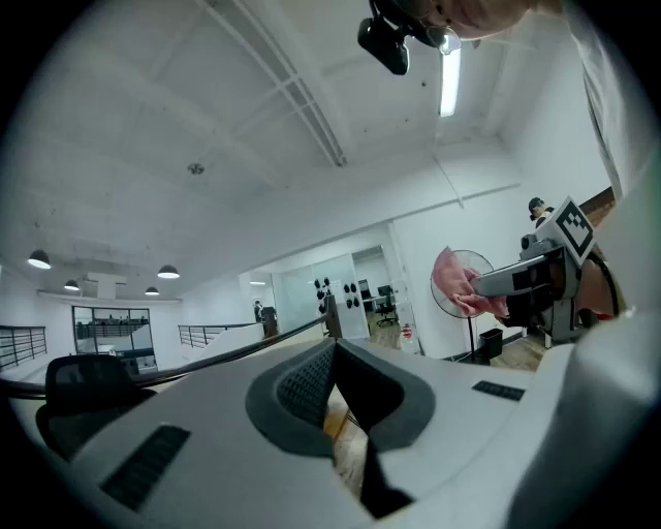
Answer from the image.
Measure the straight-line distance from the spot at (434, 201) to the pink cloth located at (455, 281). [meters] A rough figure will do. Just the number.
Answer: 2.4
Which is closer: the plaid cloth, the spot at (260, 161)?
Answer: Not in this picture
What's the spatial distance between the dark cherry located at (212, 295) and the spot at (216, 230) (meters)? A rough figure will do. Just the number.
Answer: No dark cherry visible
